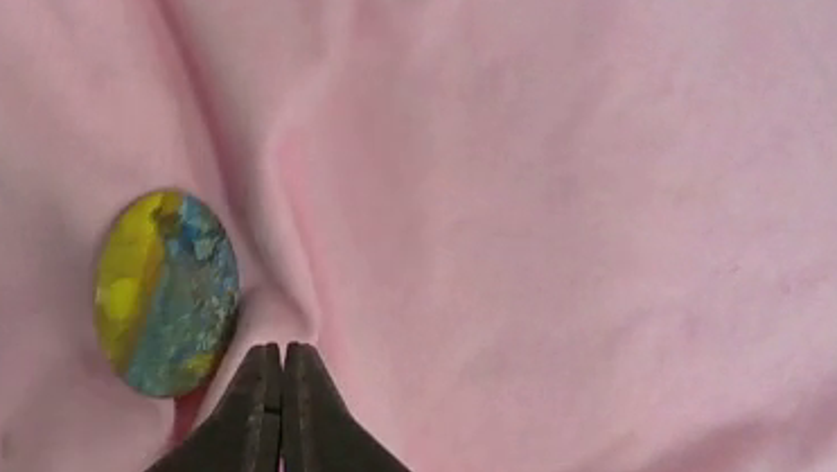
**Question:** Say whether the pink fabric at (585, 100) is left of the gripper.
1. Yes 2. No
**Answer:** 2

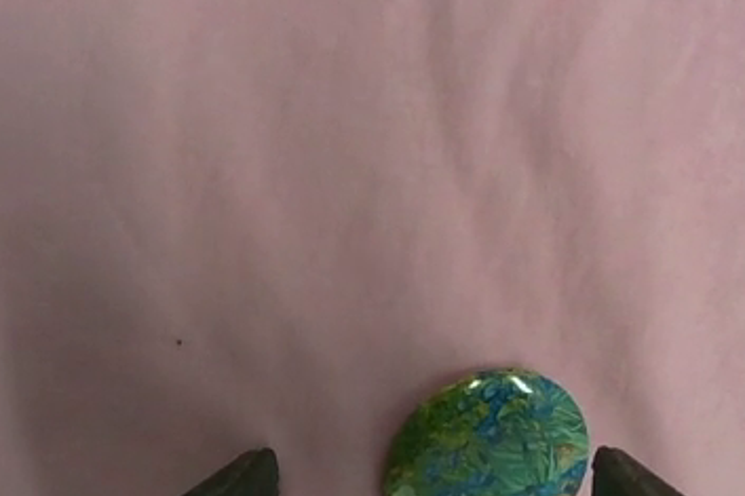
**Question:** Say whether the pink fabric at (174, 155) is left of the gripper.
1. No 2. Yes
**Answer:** 2

